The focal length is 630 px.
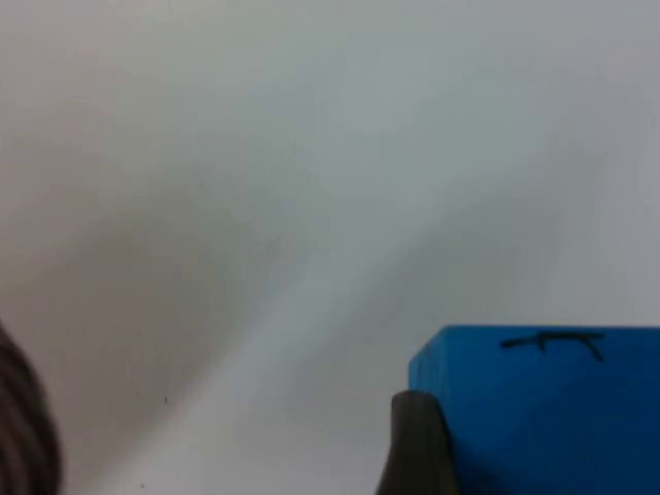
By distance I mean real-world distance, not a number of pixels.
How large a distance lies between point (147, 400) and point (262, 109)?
0.14 metres

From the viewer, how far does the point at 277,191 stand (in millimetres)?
274

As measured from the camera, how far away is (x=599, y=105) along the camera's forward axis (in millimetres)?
295

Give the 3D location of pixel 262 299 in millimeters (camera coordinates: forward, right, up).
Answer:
(260, -28, -14)

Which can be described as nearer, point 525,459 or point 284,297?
point 525,459

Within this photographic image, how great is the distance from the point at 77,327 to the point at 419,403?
7.26 inches

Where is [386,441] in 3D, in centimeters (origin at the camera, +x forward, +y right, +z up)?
(24.6, 2.2, -6.9)

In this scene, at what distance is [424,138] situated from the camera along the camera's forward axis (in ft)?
0.94

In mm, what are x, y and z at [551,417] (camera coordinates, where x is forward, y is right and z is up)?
(99, 35, -24)

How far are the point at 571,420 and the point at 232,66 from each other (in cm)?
24.0

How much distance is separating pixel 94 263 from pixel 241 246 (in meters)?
0.06

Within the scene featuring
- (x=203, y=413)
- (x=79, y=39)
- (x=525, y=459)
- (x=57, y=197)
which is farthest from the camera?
(x=79, y=39)

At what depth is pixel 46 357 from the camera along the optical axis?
248 millimetres

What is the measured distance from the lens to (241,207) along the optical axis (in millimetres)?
271

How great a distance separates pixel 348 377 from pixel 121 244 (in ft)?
0.36

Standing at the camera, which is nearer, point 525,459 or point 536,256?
point 525,459

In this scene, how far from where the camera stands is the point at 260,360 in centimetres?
25.2

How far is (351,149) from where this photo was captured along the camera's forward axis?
28.2cm

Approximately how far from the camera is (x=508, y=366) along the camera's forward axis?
10.2 cm

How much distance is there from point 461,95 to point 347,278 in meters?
0.10

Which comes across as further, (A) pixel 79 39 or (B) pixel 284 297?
(A) pixel 79 39

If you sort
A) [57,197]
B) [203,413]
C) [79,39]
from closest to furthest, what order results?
[203,413]
[57,197]
[79,39]

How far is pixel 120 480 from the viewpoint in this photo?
0.776 feet
